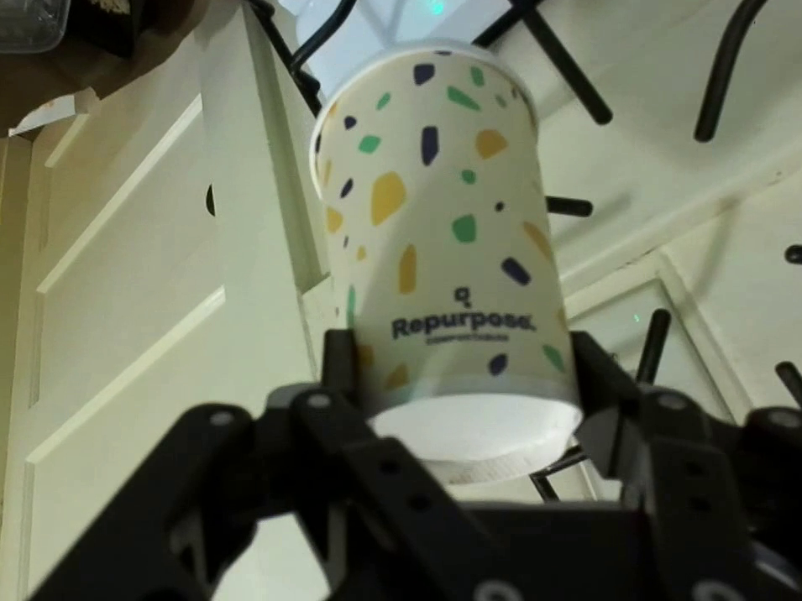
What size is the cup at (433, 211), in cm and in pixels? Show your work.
Actual size ≈ 12.7 cm
Opposite edges: (408, 45), (475, 482)
Size in pixels = √((475 - 408)² + (482 - 45)²) = 442 px
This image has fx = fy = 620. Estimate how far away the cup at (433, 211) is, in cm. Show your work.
Depth = focal length · actual size / size in pixels = 620 · 12.7 / 442 = 17.8 cm
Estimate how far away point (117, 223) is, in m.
1.188
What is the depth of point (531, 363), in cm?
14.0
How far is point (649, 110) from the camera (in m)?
0.320
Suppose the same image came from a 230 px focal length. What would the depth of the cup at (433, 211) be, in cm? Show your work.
Depth = focal length · actual size / size in pixels = 230 · 12.7 / 442 = 6.6 cm
